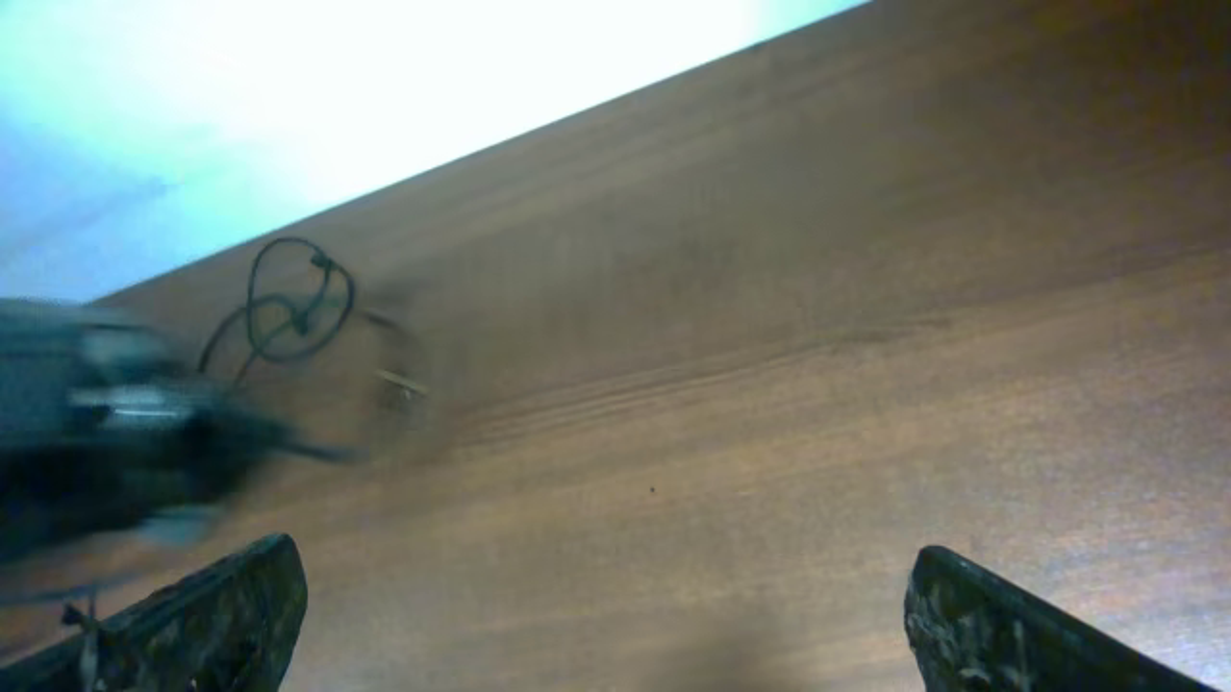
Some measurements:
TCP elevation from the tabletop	43.6 centimeters
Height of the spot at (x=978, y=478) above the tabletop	0.0 centimeters
